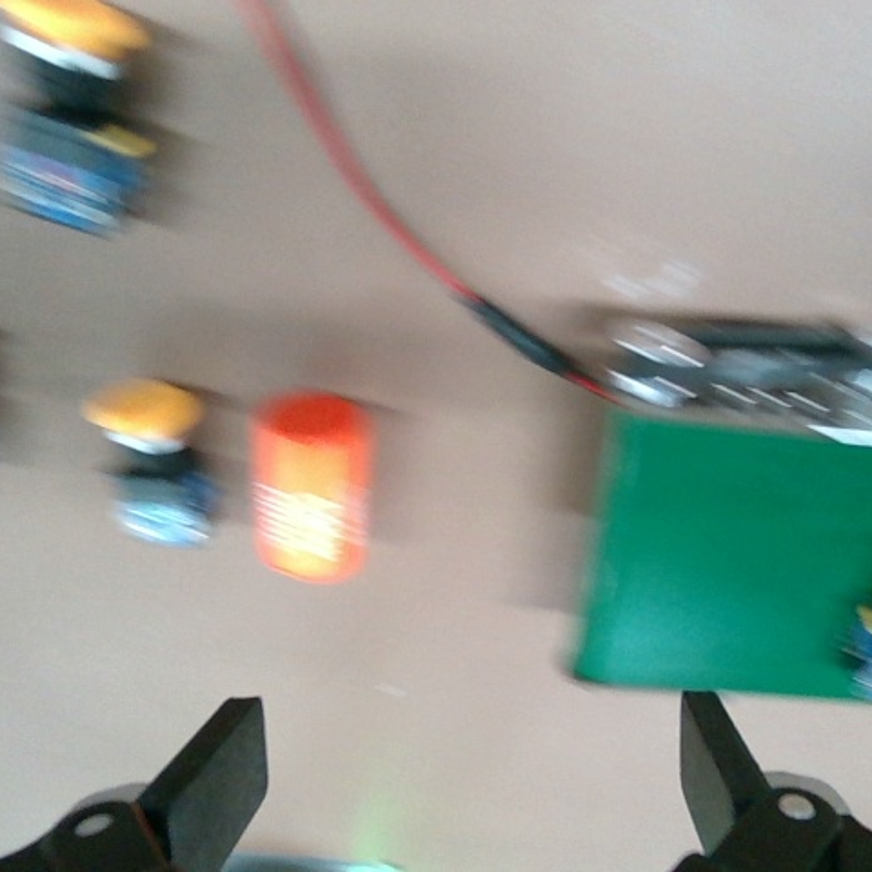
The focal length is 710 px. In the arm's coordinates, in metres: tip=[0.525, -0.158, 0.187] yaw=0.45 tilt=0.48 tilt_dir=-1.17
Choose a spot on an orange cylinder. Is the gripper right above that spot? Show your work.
Orange cylinder: pixel (311, 436)
Spot straight below the gripper: (505, 352)
Error right in the picture ≈ -0.086 m
Error up in the picture ≈ -0.022 m
Picture right, in the arm's axes = (cos(yaw), sin(yaw)) = (cos(0.45), sin(0.45)) = (0.900, 0.435)
Picture up, in the arm's axes = (-sin(yaw), cos(yaw)) = (-0.435, 0.900)
Move = error right × picture right + error up × picture up = -0.086 × (0.900, 0.435) + (-0.022) × (-0.435, 0.900) = (-0.068, -0.057) m
New position = tip + move = (0.525, -0.158) + (-0.068, -0.057) = (0.457, -0.215) m
Length of the move = √((-0.068)² + (-0.057)²) = 0.089 m
Lined up (within 0.02 m)? 0.089 ≥ 0.02, so no
